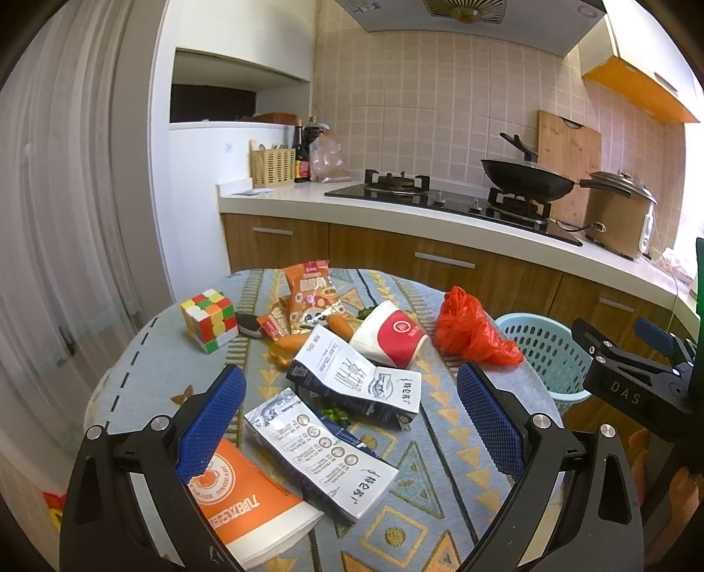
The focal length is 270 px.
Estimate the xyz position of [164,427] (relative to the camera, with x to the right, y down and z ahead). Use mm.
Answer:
(-57, 41, 60)

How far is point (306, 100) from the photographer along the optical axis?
1.040 meters

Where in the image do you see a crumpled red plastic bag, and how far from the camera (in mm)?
[471,330], 313 mm

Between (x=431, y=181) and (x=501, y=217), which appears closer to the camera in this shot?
(x=501, y=217)

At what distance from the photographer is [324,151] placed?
1.043 meters

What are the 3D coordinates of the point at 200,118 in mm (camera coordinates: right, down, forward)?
(-675, -772, 889)

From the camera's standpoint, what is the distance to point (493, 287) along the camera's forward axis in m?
0.584

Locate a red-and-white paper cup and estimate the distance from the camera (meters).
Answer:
(392,335), 0.309 meters

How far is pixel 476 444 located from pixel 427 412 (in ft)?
0.220

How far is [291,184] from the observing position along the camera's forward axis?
98.0 cm

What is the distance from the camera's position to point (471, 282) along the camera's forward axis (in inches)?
23.68

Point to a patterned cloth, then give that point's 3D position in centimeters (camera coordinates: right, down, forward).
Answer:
(440, 440), at (9.0, 15.1, 23.4)

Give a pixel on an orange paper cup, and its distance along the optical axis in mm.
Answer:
[247,506], 130 mm

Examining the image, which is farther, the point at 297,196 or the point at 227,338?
the point at 297,196

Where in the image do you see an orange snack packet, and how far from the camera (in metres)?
(310, 291), 0.368 metres

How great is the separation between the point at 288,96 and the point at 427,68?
671 millimetres

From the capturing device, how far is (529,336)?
0.549 meters

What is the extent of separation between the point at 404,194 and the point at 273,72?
2.596 ft

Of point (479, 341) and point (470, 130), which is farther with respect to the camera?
point (470, 130)

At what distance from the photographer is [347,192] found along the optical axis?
0.760m

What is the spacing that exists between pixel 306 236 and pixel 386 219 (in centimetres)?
23.5

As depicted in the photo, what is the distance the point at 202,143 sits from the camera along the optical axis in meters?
0.630
